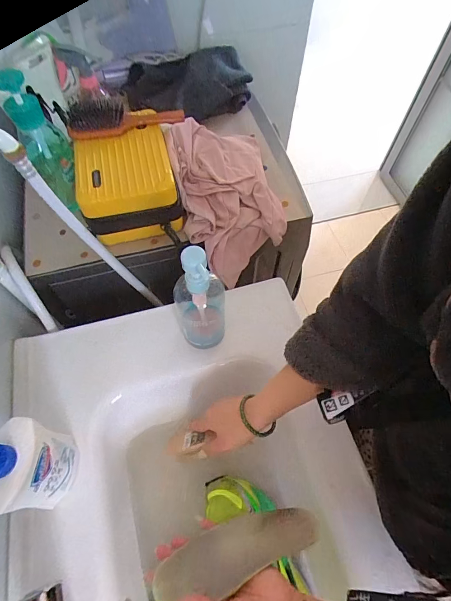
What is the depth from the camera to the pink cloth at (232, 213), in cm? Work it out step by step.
Edge pixels: (166, 126), (231, 289)
Physical size parallel to the image plane ≈ 32.4 cm
Size in the image = √((231 − 166)² + (289 − 126)²) = 175 px
Focal length ≈ 330 px
Distance from the camera = focal length × physical size / size in the image = 330 × 32.4 / 175 = 61.1 cm
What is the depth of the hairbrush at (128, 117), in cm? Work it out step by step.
Edge pixels: (67, 125), (184, 111)
Physical size parallel to the image plane ≈ 20.1 cm
Size in the image = √((184 − 67)² + (125 − 111)²) = 118 px
Distance from the camera = focal length × physical size / size in the image = 330 × 20.1 / 118 = 56.2 cm
